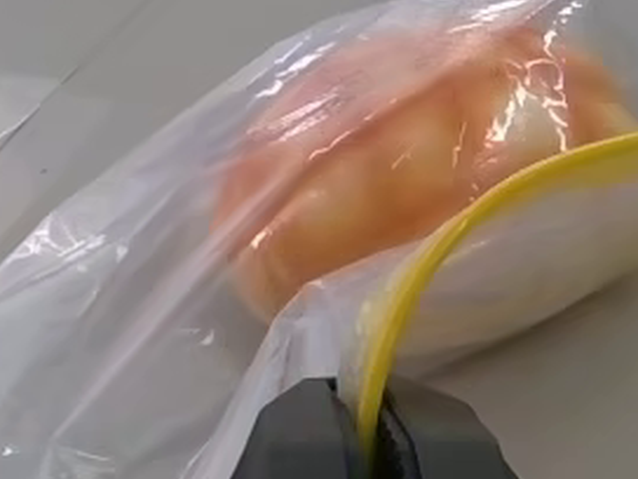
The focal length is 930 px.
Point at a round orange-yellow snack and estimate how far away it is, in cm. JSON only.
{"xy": [402, 123], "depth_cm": 18.2}
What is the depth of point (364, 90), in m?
0.19
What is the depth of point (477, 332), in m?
0.18
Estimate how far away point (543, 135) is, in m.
0.18
